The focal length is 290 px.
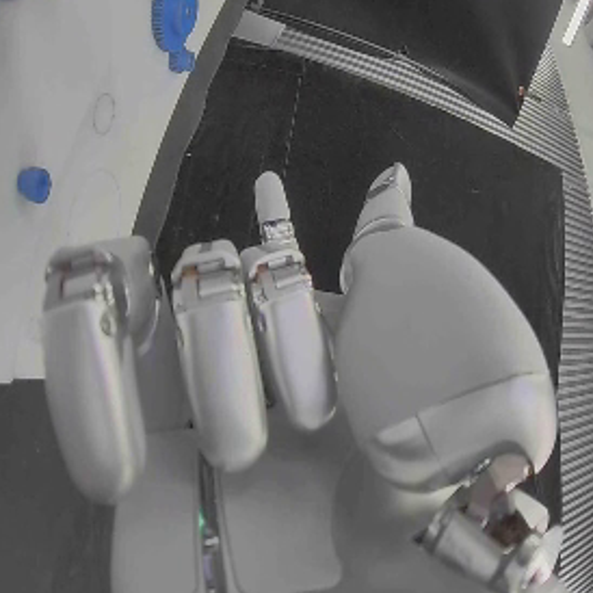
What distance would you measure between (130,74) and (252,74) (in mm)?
694

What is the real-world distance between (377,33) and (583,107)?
5.544 ft

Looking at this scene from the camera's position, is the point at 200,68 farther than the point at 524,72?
No

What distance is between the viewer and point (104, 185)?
19.5 cm

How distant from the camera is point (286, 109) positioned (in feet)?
2.553

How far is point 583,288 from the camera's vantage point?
94.5cm

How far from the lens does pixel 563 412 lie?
87.7 centimetres

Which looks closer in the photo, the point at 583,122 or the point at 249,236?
the point at 249,236

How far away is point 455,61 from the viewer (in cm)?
85.5

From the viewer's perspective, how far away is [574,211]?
39.21 inches

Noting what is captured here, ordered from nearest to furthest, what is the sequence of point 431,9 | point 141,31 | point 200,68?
point 141,31 < point 200,68 < point 431,9

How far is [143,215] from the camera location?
0.276 m

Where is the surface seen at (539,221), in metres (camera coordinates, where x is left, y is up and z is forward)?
(-0.961, 0.194, 0.877)

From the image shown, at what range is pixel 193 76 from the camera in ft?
0.974

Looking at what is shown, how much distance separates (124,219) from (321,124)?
2.274 ft

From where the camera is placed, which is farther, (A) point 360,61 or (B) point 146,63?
(A) point 360,61

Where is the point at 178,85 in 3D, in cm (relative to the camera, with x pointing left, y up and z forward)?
(13.3, 16.7, 26.5)

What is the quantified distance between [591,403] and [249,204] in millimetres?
1592

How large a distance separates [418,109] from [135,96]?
2.959ft

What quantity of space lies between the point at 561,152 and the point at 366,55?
1.193 meters

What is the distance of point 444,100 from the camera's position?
938 mm

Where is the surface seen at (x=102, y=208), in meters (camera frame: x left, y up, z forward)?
(0.151, 0.044, 0.200)

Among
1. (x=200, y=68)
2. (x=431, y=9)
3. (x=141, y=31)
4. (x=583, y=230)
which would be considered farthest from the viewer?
(x=583, y=230)
